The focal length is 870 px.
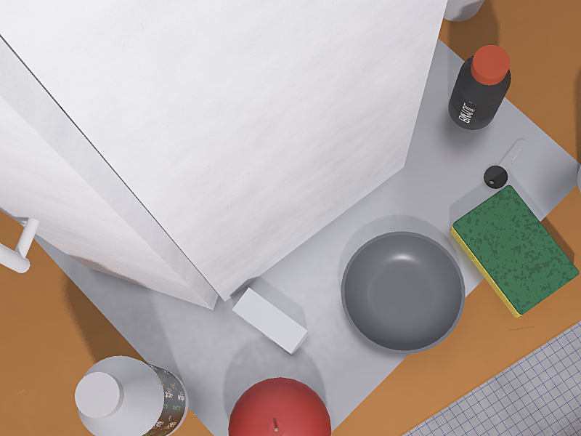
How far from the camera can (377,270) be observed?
2.527 feet

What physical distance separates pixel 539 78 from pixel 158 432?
0.47 meters

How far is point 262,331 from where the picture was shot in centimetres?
73.7

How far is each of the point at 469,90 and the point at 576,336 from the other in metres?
0.80

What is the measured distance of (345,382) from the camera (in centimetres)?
75.3

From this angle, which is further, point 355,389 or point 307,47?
point 355,389

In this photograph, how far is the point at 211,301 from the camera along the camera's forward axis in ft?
2.47

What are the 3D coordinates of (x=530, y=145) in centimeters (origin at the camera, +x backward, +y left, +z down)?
(-79.6, -22.0, -6.6)

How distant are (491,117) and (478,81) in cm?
7.2

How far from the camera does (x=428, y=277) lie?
0.77 m

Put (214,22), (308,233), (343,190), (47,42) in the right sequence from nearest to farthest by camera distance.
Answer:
(47,42)
(214,22)
(343,190)
(308,233)

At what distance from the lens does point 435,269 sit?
764 mm

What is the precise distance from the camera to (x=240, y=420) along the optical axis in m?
0.69

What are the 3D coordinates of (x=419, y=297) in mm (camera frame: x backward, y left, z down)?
(-764, -113, 70)

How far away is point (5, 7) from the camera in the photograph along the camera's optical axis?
24.5 centimetres

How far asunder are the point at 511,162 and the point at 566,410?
72.8 cm
